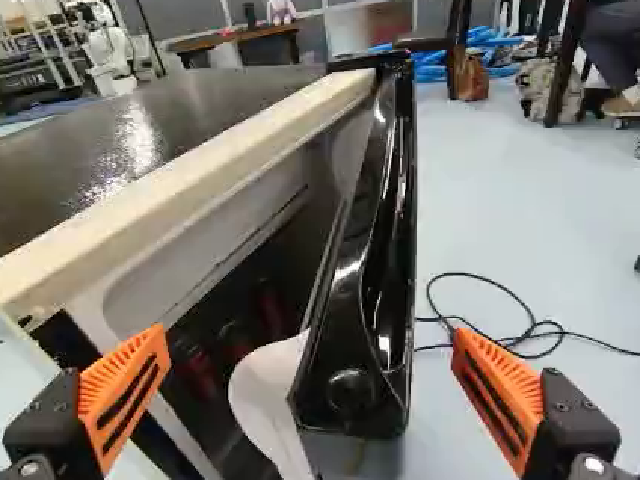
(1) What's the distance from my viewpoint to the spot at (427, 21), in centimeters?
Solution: 362 cm
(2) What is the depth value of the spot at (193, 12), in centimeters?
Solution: 295 cm
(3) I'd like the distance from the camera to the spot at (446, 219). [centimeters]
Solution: 159 cm
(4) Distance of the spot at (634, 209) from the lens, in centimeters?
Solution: 147 cm
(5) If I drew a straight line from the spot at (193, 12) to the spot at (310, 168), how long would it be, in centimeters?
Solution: 313 cm
